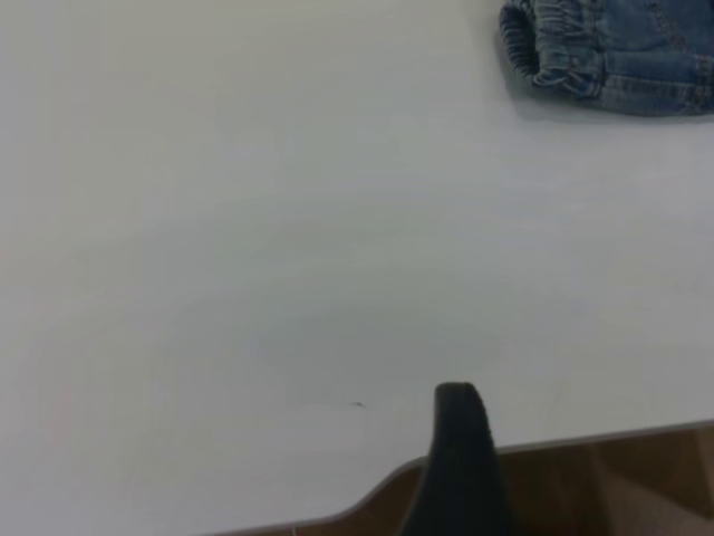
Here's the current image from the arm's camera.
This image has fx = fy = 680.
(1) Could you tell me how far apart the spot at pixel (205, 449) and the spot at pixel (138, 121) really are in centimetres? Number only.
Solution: 25.6
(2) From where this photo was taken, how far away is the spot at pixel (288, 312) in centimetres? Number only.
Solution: 42.2
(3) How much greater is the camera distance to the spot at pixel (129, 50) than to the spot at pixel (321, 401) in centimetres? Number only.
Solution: 15.4
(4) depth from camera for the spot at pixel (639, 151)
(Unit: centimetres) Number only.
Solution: 47.2
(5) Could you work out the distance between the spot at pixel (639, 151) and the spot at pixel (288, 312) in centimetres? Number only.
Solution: 26.4
